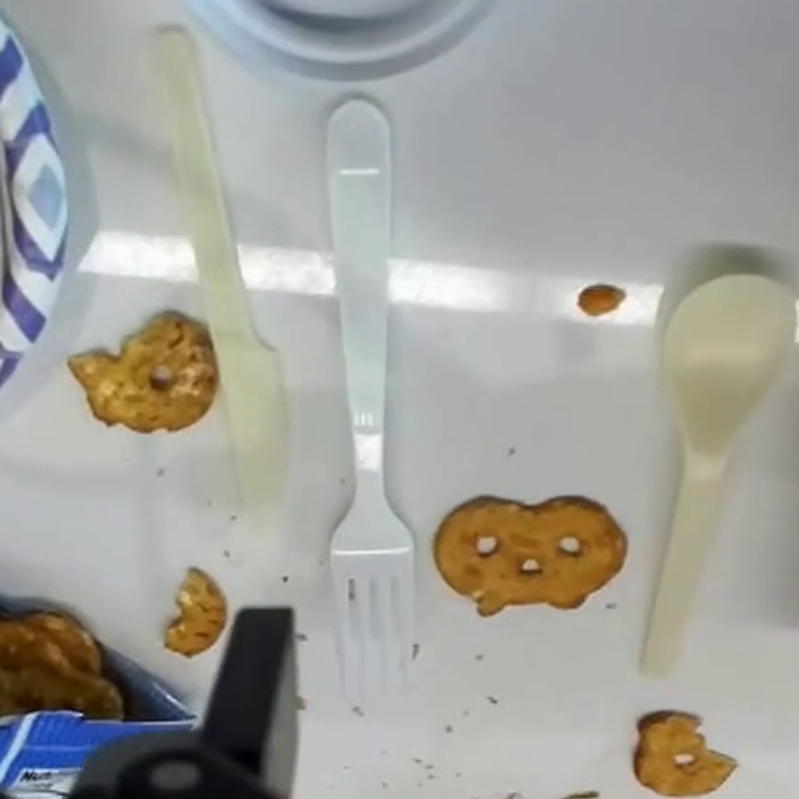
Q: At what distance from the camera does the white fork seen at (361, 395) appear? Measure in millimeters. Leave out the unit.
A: 364
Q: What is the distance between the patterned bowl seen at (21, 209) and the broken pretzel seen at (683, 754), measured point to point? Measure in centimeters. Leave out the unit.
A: 28.6
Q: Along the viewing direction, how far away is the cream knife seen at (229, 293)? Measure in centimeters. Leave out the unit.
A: 35.0
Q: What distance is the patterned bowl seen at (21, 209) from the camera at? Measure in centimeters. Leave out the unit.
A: 30.1
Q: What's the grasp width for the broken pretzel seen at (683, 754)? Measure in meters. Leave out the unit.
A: 0.033
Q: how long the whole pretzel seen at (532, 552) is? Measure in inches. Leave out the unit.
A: 2.4
